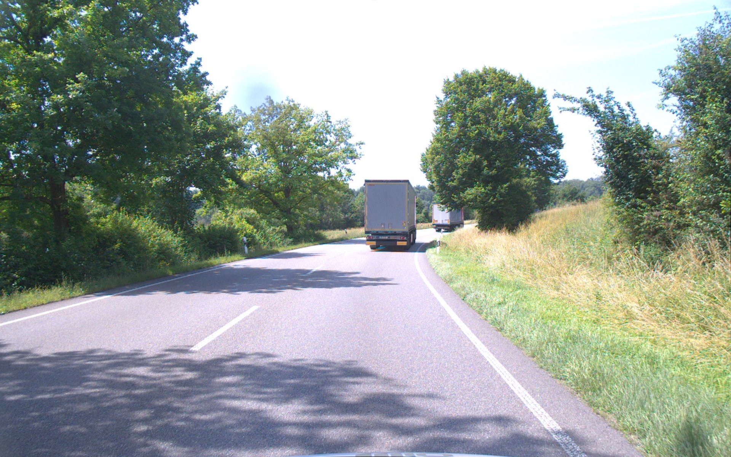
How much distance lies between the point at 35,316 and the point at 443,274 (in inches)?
449

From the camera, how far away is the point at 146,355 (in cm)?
735

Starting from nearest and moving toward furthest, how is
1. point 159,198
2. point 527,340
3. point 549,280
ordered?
point 527,340, point 549,280, point 159,198

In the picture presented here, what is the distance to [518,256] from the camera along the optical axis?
19543 mm

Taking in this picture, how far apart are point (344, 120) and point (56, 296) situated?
3941 centimetres

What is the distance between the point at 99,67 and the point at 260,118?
36496 millimetres

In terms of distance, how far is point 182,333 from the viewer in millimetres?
8787

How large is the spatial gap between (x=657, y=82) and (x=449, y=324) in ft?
22.2

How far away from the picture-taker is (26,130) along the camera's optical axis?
49.6 feet

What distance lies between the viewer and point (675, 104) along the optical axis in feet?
42.1

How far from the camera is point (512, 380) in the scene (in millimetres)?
6228

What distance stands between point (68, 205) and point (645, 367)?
53.9 feet

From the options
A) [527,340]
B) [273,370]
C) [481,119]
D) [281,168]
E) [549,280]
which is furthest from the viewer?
[281,168]

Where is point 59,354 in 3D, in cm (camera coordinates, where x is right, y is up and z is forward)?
(-369, -146, 727)

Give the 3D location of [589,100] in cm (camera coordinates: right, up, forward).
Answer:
(542, 295, 1527)

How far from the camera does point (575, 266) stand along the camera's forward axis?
16.7 metres

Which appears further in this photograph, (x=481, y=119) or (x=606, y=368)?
(x=481, y=119)

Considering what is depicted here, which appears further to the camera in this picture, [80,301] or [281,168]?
[281,168]

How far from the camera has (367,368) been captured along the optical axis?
6.66m

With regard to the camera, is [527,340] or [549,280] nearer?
[527,340]

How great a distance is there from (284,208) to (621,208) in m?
39.8

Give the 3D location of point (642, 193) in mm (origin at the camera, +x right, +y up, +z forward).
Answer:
(6520, 722, 14797)

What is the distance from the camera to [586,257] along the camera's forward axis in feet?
66.2
